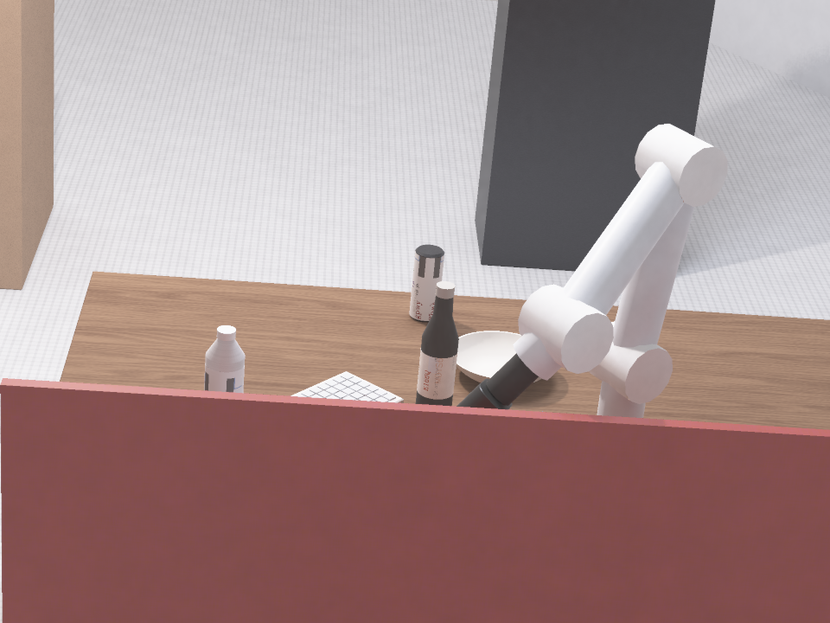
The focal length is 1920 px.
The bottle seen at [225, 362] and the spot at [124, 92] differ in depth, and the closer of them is the bottle seen at [225, 362].
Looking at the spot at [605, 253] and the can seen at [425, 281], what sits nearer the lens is the spot at [605, 253].
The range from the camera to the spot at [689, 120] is 509 centimetres.
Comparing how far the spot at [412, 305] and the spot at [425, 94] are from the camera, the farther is the spot at [425, 94].
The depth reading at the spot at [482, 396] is 275 centimetres.
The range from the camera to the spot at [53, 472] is 266 centimetres.
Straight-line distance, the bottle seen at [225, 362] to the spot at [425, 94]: 358 centimetres.
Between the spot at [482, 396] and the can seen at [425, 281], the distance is 72 centimetres.
